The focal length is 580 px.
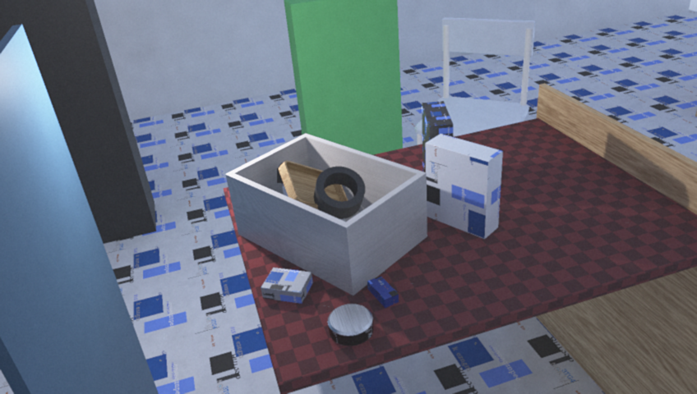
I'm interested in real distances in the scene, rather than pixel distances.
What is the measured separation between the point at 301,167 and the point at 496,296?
527 millimetres

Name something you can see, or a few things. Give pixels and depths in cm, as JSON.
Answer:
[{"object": "can", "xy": [350, 325], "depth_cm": 107.0}, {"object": "box", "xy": [463, 184], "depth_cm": 129.4}]

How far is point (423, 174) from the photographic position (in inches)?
49.56

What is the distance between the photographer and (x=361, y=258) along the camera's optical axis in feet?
3.855

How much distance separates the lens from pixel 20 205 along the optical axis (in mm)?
995

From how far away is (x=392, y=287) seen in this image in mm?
1170

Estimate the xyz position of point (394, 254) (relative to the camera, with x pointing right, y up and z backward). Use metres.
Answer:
(0.102, -0.127, -1.268)

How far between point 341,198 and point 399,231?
210 mm

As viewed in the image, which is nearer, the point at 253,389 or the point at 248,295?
the point at 253,389

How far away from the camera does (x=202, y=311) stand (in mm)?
2358

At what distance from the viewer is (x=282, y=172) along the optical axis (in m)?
1.306

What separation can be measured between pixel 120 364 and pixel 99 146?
142.7cm

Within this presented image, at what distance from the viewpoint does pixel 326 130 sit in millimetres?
2754

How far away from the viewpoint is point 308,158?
150.8 cm

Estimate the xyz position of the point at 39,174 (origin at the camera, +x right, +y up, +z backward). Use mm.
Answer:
(-617, 45, -1152)

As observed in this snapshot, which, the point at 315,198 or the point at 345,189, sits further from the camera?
the point at 345,189

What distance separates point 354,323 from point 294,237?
26.5cm
